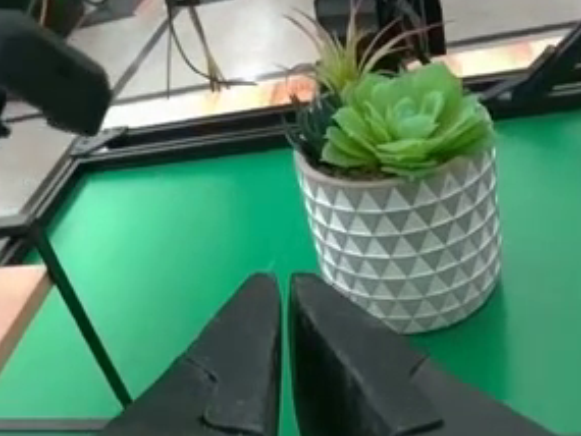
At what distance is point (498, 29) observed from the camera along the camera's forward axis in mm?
2824

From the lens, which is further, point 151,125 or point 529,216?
point 151,125

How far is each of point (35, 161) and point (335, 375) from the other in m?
3.037

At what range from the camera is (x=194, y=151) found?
758mm

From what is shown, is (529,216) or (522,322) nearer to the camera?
(522,322)

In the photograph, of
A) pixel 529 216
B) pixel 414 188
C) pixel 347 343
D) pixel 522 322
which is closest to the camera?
pixel 347 343

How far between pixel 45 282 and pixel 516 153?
445mm

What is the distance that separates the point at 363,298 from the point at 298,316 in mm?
378

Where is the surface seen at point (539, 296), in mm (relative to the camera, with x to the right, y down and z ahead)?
(171, 54, 480)

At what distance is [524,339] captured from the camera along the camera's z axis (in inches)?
17.80

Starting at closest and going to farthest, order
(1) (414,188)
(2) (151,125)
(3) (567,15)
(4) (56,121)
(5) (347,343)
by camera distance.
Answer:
(5) (347,343)
(4) (56,121)
(1) (414,188)
(2) (151,125)
(3) (567,15)

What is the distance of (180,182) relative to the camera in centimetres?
71.8

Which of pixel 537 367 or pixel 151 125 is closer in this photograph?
pixel 537 367

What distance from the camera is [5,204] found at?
260.1cm

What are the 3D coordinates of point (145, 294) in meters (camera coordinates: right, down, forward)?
(-0.127, 0.067, 0.572)

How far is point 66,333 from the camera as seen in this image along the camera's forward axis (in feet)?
1.792

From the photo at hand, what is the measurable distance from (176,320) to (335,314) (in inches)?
18.24

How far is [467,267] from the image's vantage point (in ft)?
1.461

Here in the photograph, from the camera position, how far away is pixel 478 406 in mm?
66

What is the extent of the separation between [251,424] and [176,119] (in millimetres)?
805

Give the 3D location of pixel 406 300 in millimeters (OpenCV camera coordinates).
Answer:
(75, 54, 451)

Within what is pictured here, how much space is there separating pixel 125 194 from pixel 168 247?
132 mm

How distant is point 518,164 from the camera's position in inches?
24.20
